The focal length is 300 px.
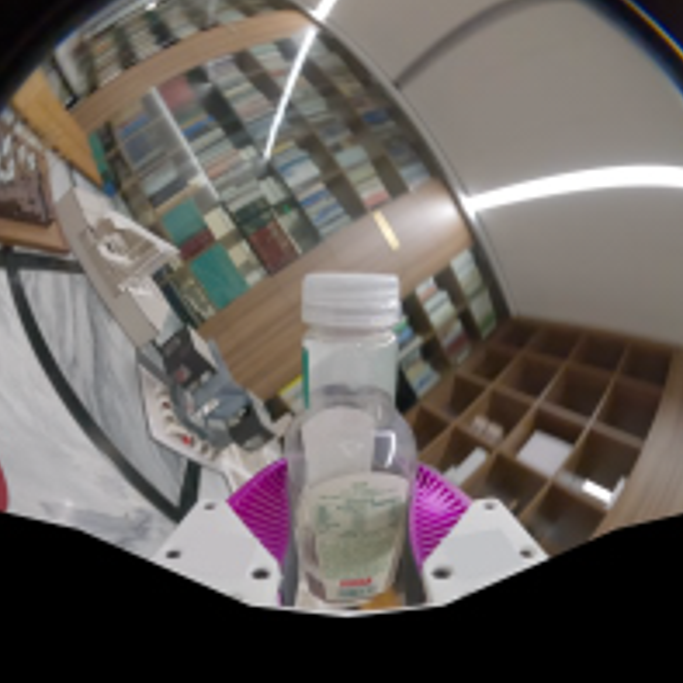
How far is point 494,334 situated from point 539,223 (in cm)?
132.6

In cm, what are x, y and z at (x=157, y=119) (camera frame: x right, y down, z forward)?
(-156.2, -186.7, 161.6)

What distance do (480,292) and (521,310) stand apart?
56.1cm

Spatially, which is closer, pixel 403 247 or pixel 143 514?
pixel 143 514

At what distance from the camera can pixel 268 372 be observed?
2282 mm

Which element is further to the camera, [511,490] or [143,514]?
[511,490]

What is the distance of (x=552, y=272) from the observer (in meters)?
2.248

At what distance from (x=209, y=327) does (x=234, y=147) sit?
1.441m

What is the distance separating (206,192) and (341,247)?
1170mm

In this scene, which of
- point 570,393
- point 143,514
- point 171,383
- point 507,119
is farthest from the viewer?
point 570,393

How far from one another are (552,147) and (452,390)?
2451 mm

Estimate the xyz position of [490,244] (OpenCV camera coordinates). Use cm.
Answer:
(153.1, -100.4, 274.3)

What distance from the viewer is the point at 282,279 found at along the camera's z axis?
222.4 centimetres

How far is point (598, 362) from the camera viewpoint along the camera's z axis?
2.083m

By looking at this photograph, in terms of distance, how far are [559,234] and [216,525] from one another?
2824mm

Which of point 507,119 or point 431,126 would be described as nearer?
point 507,119

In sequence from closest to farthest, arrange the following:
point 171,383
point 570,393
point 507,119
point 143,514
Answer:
point 143,514 → point 171,383 → point 507,119 → point 570,393

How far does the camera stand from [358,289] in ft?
0.347

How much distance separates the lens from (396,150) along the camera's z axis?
233.2 cm

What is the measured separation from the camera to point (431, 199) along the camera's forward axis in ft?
8.347

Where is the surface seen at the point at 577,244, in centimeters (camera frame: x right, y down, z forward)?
(195.1, -81.1, 183.3)

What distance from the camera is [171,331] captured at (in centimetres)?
110.1

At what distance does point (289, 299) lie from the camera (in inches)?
89.02
